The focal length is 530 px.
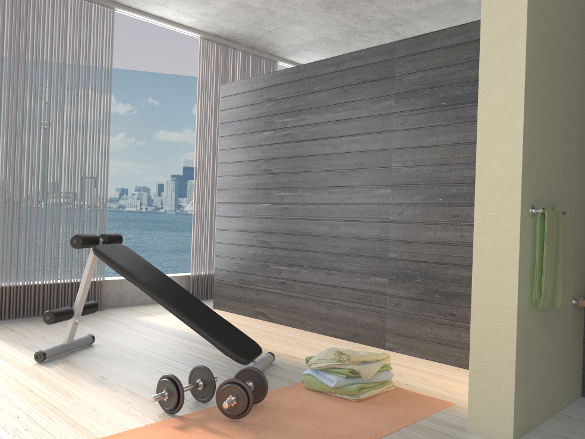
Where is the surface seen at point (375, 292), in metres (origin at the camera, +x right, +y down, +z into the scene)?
(0.59, 0.52, 3.73)

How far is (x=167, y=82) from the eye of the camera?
33.3 metres

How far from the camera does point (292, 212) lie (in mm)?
4328

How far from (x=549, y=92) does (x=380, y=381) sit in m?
1.59

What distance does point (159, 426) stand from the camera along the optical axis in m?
2.19

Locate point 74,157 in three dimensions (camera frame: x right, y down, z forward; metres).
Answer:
(-1.88, -0.53, 4.54)

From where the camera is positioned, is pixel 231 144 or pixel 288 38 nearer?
pixel 231 144

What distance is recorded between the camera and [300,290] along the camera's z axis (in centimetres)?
424

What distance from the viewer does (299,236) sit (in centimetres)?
426

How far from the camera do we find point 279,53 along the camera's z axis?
6019 mm

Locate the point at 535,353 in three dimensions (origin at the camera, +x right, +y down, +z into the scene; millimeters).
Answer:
(1060, 585, 2305)

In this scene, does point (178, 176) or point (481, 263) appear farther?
point (178, 176)

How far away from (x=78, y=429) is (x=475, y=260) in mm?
1794

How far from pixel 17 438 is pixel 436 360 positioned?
239 cm

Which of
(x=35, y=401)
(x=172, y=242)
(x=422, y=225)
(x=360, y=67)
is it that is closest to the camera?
(x=35, y=401)

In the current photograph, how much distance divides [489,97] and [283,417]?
5.44 feet

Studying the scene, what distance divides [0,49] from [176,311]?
8.98 ft

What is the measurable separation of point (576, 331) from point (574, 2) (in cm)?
163

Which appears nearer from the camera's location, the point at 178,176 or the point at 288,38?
the point at 288,38

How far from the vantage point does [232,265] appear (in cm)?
486

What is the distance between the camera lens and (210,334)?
2.88 meters

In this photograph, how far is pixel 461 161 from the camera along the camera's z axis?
3287 mm

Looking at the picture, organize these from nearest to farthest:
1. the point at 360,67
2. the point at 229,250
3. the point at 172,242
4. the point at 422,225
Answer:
the point at 422,225
the point at 360,67
the point at 229,250
the point at 172,242
